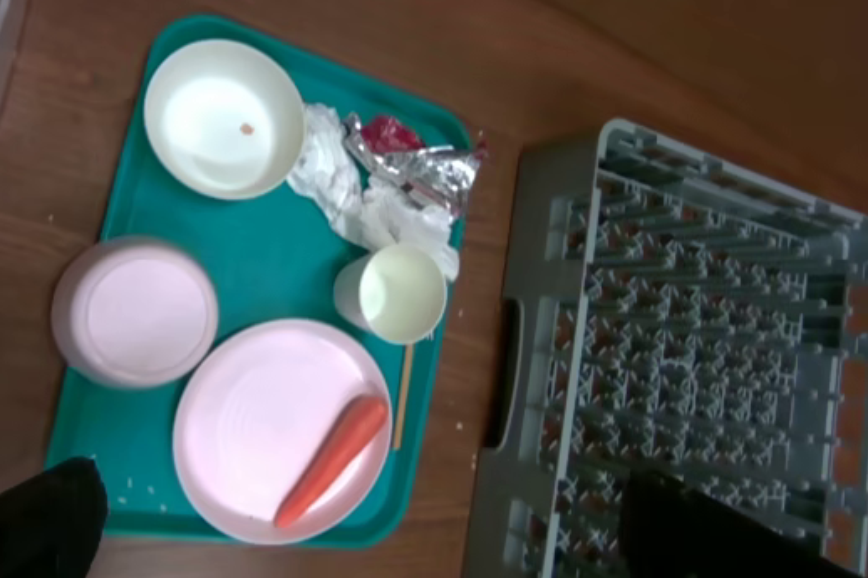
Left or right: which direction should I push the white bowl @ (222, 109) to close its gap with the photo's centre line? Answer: right
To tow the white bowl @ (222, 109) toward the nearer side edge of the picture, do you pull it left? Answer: yes
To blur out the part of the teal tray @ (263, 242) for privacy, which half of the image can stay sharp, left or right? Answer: right
